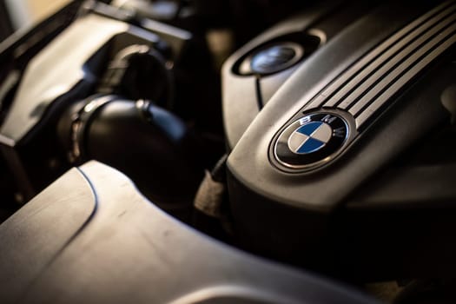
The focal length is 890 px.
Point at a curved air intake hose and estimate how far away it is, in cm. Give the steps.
Position in the image: (136, 146)
Opposite edges: (69, 109), (201, 179)
Size in pixels = sqrt((201 - 69)^2 + (179 - 109)^2) = 149 px
Real size ≈ 15.0 cm
Distance = focal length * real size / size in pixels = 890 * 15.0 / 149 = 89.6 cm
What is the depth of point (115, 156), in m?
0.885
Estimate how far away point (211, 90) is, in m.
1.157
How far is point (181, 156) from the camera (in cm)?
89.6
